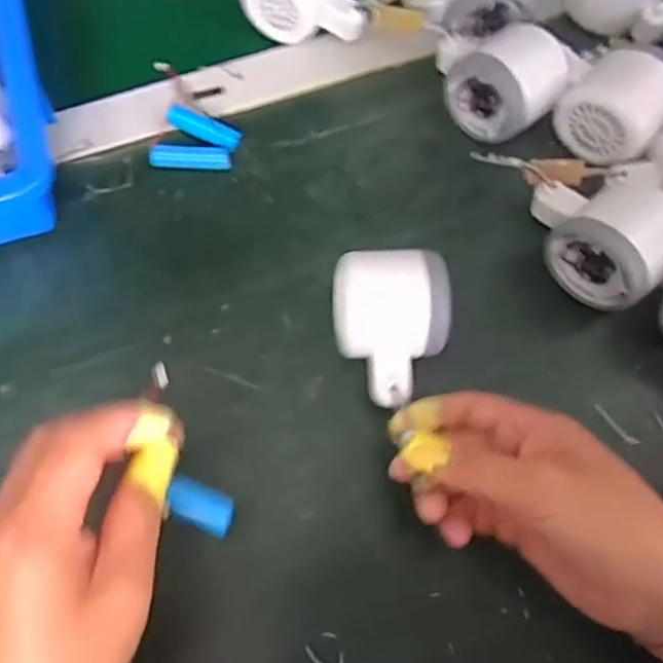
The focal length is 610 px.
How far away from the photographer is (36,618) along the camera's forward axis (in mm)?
210

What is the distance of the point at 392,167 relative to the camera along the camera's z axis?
0.413m

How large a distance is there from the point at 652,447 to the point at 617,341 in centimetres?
6.2

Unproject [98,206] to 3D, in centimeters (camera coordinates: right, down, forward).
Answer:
(-15.4, -8.3, 38.6)

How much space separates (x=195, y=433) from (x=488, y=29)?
0.326 metres

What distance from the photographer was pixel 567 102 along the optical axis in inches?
15.67

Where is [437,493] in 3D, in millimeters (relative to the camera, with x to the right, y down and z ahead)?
(48, 75, 299)

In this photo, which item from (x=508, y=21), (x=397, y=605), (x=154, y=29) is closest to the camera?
(x=397, y=605)

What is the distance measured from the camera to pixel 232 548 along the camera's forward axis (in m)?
0.329

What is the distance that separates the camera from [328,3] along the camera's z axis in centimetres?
40.6

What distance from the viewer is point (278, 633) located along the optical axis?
321mm

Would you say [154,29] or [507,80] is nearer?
[507,80]

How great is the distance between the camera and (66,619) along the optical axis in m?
0.213

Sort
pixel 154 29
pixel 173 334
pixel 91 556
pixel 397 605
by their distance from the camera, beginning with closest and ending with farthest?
pixel 91 556
pixel 397 605
pixel 173 334
pixel 154 29

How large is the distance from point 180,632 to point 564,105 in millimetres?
381

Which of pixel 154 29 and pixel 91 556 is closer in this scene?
pixel 91 556

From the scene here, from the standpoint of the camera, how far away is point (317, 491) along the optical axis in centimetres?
34.2

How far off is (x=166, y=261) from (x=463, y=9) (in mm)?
259

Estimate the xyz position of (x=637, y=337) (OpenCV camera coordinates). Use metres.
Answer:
(0.179, 0.002, 0.386)

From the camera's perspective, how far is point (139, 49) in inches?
25.18

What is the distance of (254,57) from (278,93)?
0.115 feet

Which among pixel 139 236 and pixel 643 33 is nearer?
pixel 139 236

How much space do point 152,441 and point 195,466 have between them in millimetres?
87
